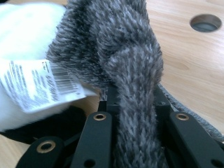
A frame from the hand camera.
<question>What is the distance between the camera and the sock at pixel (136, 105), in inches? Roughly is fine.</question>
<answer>Its depth is about 3 inches.</answer>
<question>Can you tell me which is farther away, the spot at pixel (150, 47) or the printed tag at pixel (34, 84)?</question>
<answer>The printed tag at pixel (34, 84) is further away.</answer>
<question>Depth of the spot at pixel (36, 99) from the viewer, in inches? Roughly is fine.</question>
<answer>4 inches.</answer>
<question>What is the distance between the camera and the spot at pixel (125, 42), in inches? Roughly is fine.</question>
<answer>3 inches, roughly.</answer>
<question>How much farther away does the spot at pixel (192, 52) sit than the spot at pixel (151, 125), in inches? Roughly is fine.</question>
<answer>Estimated 6 inches.</answer>
